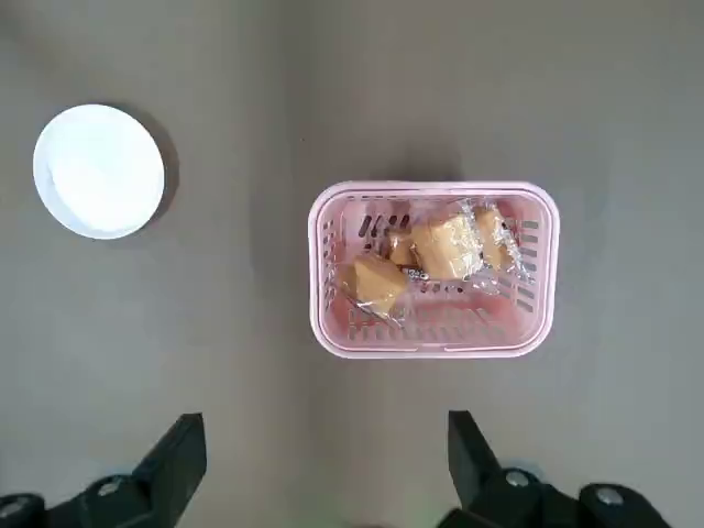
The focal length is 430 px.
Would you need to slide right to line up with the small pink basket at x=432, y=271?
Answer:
yes
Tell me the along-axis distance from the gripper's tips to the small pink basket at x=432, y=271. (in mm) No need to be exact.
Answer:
approximately 394 mm
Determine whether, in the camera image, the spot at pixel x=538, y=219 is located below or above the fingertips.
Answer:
above
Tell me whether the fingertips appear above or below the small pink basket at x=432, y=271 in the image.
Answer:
below
